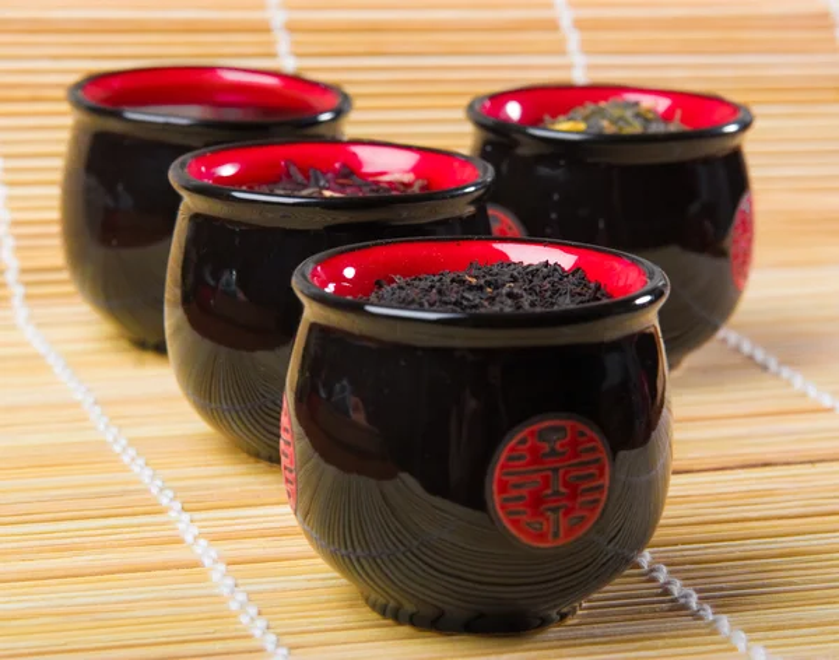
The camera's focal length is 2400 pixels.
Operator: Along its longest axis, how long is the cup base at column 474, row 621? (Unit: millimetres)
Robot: 35 mm.
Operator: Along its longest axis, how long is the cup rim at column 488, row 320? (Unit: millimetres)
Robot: 62 mm.
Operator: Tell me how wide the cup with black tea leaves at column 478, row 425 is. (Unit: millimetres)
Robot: 65 mm.
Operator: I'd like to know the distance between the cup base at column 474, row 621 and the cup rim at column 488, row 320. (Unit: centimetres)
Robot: 5.8 cm.
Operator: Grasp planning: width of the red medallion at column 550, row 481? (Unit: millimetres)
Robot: 22 mm.
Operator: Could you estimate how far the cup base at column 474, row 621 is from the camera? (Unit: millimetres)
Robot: 414 mm.
